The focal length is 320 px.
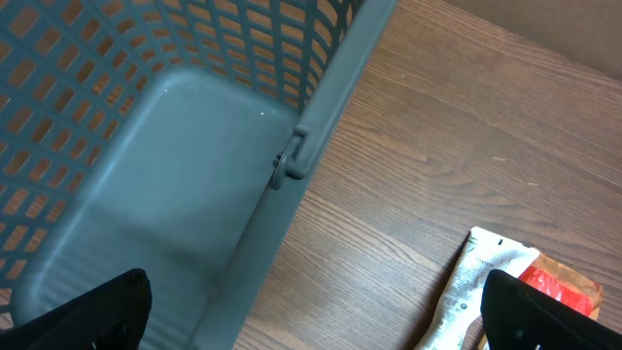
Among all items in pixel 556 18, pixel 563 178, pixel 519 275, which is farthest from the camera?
pixel 556 18

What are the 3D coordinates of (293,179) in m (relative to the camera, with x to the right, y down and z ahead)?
(-0.009, 0.001, 0.141)

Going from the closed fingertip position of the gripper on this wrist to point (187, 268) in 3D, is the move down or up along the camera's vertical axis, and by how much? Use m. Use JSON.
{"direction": "down", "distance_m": 0.074}

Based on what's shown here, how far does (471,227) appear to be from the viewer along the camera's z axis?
1.345 feet

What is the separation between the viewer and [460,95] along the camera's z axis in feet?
1.512

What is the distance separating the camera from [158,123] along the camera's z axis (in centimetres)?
41.3

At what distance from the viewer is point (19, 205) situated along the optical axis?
31.5 centimetres

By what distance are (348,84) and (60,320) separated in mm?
131

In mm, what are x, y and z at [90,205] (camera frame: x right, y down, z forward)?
(-273, 35, 383)

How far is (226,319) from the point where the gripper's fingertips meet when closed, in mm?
50

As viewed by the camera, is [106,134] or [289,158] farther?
[106,134]

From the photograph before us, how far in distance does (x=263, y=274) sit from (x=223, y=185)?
0.282 m

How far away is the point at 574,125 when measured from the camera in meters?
0.449

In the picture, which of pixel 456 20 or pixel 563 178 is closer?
pixel 563 178

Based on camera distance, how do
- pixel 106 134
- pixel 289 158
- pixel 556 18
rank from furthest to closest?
1. pixel 556 18
2. pixel 106 134
3. pixel 289 158

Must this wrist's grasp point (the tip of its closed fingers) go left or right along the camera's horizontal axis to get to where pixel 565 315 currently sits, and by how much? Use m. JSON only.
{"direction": "right", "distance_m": 0.054}

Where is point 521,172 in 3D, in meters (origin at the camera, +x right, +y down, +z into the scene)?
(0.286, -0.006, 0.430)

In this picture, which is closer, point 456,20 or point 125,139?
point 125,139

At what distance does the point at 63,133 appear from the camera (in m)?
0.329

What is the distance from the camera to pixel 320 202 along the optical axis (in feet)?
1.365

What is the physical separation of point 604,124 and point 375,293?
410mm

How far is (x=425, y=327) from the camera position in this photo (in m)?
0.377

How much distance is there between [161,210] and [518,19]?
0.587 m

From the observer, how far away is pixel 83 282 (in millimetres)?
362

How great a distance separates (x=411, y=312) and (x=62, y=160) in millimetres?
434

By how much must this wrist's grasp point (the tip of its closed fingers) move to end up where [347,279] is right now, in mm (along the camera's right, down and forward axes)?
(43, 94, 296)

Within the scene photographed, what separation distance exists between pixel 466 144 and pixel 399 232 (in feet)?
0.525
